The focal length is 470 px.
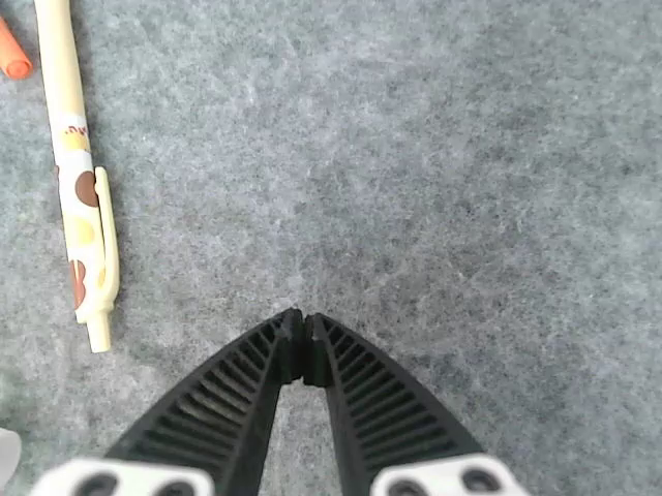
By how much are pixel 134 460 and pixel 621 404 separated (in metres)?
0.124

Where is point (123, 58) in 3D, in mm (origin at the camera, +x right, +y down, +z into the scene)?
(-77, -67, 165)

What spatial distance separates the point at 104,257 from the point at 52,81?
0.065 meters

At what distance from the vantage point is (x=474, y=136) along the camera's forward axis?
0.148m

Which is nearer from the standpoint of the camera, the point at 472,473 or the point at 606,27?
the point at 472,473

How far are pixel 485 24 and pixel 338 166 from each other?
0.068 metres

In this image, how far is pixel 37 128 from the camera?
163 millimetres

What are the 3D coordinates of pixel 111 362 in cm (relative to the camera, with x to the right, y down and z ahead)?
(-7.1, 3.5, 14.6)

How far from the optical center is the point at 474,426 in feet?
0.435

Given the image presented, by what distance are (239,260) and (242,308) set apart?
15 millimetres

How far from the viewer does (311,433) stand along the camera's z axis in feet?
0.447

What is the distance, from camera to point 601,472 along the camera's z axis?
0.128 meters

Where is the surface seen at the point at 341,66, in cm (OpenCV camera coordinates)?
(0.0, -6.1, 15.7)

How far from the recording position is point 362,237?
145 mm

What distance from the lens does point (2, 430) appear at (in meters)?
0.137

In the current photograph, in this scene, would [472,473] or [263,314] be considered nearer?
[472,473]

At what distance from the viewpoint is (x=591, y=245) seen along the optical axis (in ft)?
0.456

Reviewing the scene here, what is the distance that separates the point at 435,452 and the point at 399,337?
5.9cm

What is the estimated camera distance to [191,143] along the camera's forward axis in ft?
0.514

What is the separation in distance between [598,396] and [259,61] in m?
0.148

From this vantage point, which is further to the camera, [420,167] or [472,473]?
[420,167]
